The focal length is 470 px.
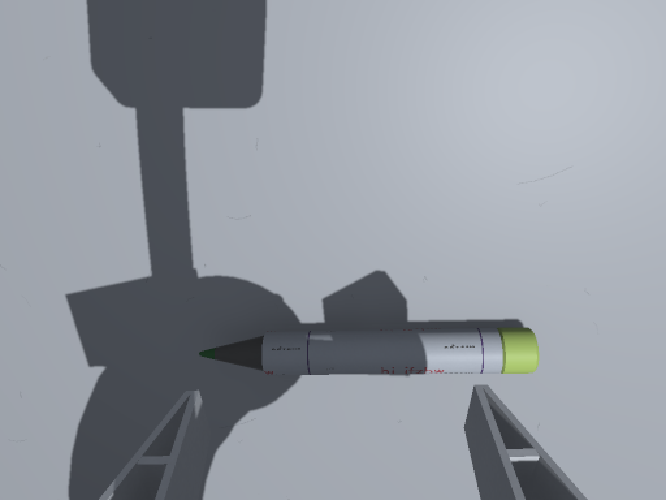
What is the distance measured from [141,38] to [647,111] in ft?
0.522

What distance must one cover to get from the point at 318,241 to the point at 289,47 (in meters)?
0.064

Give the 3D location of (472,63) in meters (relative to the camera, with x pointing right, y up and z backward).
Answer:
(0.043, 0.057, -0.144)

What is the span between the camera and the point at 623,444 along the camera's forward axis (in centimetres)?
18.8

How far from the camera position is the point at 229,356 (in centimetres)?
17.4

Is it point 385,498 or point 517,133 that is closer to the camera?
point 517,133

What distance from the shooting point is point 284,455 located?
204 mm

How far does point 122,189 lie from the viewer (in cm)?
16.7

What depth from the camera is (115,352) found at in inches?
7.57

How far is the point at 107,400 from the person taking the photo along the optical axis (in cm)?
20.1

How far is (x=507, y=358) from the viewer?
0.528 ft

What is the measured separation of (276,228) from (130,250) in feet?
0.185

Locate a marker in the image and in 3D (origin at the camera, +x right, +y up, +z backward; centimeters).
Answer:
(385, 352), at (1.8, -3.6, -16.5)

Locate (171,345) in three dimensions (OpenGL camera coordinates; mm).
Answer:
(-65, -38, -189)

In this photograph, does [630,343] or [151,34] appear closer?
[151,34]

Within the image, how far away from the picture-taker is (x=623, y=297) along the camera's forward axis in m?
0.166

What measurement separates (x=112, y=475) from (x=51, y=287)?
96 millimetres

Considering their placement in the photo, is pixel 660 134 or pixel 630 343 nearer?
pixel 660 134
